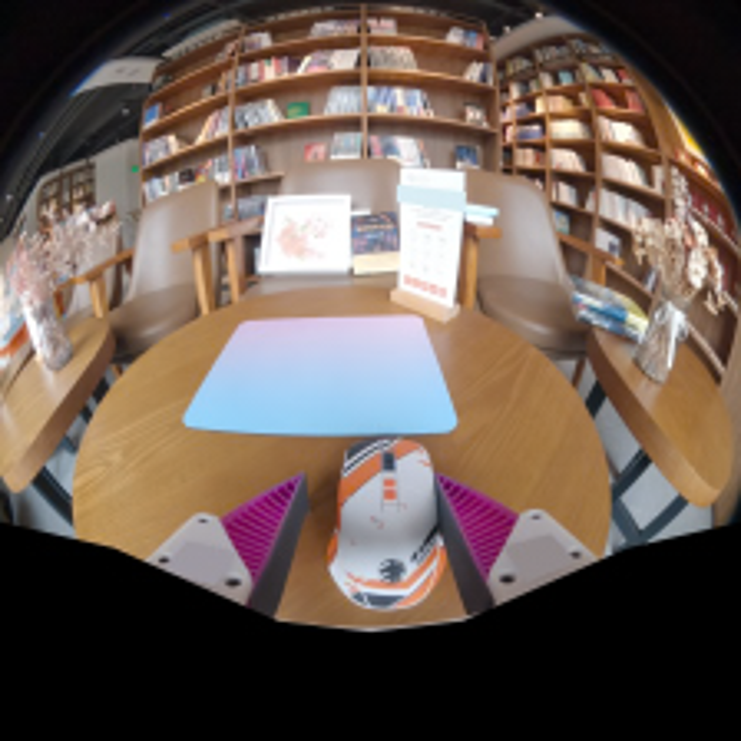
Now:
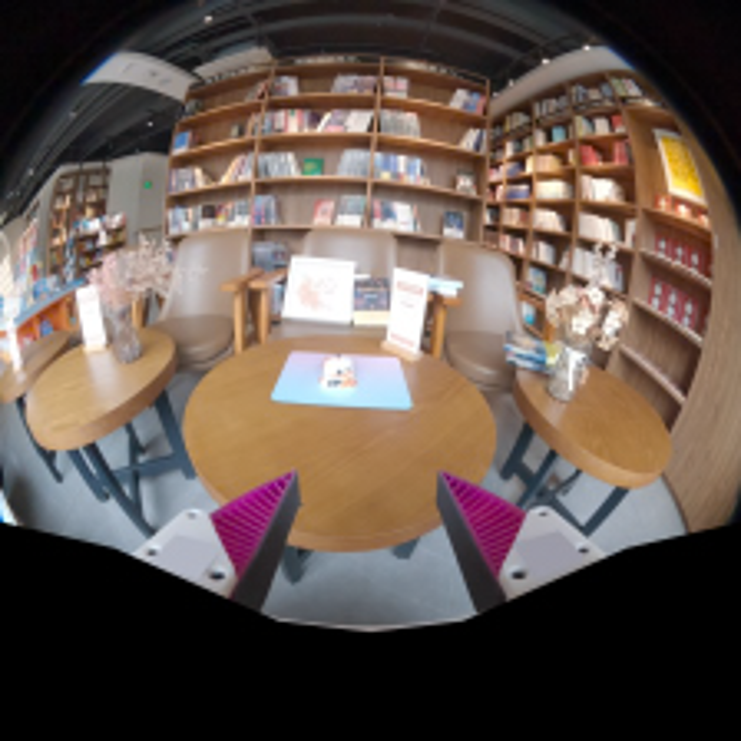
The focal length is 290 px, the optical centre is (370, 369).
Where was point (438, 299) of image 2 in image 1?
[468, 229]
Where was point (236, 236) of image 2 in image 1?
[203, 189]
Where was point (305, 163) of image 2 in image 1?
[289, 109]
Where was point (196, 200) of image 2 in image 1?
[173, 167]
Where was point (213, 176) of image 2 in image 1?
[188, 140]
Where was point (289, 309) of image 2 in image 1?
[267, 262]
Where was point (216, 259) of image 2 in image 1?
[182, 219]
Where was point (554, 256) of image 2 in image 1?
[576, 197]
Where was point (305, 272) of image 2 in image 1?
[287, 214]
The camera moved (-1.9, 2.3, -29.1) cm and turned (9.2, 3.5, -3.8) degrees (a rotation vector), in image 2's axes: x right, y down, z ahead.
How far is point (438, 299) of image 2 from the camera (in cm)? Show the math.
In image 1: (468, 229)
Lens distortion: too large to triangulate
Depth ≈ 97.9 cm
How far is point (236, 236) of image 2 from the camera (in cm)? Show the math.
In image 1: (203, 189)
Lens distortion: too large to triangulate
Depth ≈ 117.5 cm
